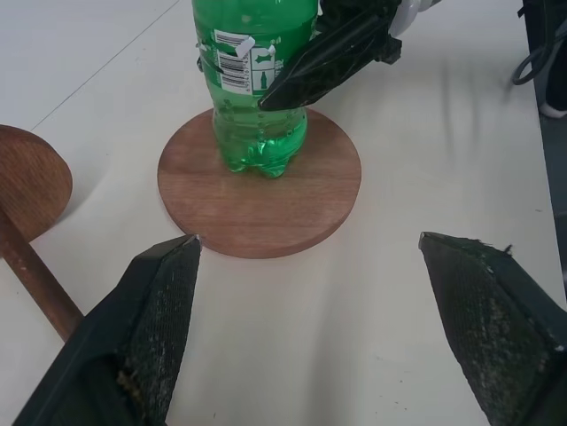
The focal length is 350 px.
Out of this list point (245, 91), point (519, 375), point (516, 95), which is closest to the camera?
point (519, 375)

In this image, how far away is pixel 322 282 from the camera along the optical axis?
0.20 meters

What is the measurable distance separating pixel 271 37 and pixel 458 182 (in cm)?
17.1

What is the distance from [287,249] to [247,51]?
11.0 centimetres

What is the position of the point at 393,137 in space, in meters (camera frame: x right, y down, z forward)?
(0.086, -0.062, 0.273)

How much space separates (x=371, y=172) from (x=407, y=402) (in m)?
0.15

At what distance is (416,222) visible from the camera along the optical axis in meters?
0.23

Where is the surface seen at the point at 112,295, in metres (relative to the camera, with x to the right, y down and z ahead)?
(-0.033, 0.015, 0.066)

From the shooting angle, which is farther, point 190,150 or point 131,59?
point 131,59

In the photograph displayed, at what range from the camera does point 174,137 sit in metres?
0.26

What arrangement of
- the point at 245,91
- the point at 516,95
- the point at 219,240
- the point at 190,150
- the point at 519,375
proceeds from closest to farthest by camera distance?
the point at 519,375 < the point at 245,91 < the point at 219,240 < the point at 190,150 < the point at 516,95

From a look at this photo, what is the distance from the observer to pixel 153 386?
6.5 cm

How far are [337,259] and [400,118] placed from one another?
145 mm

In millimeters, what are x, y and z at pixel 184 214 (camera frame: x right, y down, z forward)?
(-63, -1, 220)

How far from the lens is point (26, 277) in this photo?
0.525 ft

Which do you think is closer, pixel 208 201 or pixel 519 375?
pixel 519 375

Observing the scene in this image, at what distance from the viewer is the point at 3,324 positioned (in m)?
0.18

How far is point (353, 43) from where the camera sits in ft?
0.55

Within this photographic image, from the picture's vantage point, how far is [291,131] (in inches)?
8.36

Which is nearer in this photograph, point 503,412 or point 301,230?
point 503,412

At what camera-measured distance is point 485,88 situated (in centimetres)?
31.2

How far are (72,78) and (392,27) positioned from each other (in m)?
0.28

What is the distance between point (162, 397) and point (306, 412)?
11.7 centimetres
